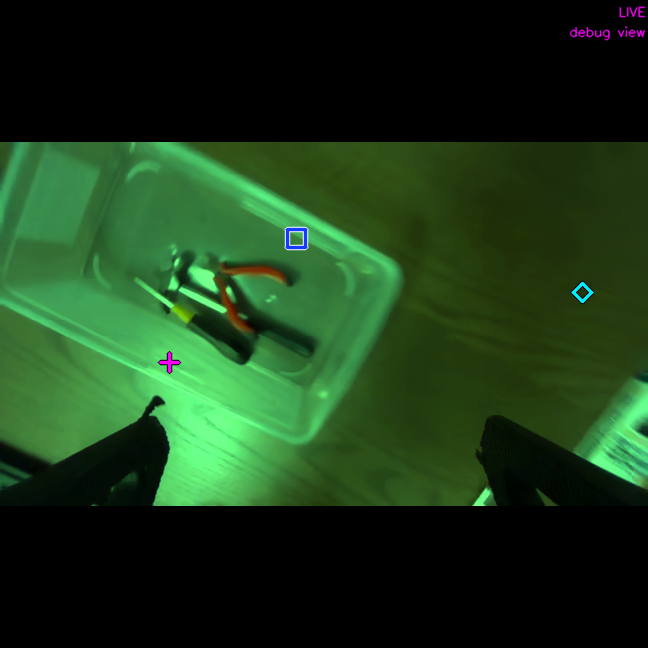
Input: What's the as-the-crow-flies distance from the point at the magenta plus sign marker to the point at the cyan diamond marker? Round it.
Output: Roughly 49 cm
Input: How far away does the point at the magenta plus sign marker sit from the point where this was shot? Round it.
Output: Roughly 39 cm
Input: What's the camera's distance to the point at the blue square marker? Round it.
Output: Roughly 37 cm
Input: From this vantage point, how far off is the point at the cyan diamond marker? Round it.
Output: Roughly 38 cm
